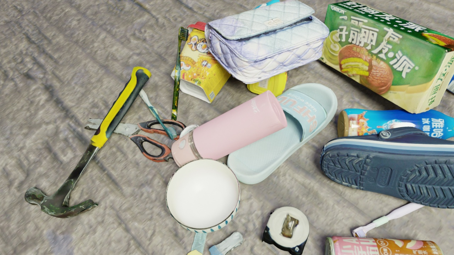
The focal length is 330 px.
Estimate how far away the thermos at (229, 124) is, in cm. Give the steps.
Opposite edges: (173, 160), (281, 106)
Physical span across the view: about 20.3 cm
Apparent span = sqrt((281 - 173)^2 + (160 - 106)^2) = 121 px
Distance from the camera = focal length * physical span / apparent span = 330 * 20.3 / 121 = 55.4 cm
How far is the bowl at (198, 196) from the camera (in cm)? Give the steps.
Opposite edges: (165, 196), (240, 196)
Physical span across the view: about 12.1 cm
Apparent span = 240 - 165 = 75 px
Distance from the camera = focal length * physical span / apparent span = 330 * 12.1 / 75 = 53.2 cm
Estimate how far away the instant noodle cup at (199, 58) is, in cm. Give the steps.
Opposite edges: (205, 23), (203, 100)
Physical span across the view: about 15.7 cm
Apparent span = sqrt((205 - 203)^2 + (100 - 23)^2) = 77 px
Distance from the camera = focal length * physical span / apparent span = 330 * 15.7 / 77 = 67.3 cm
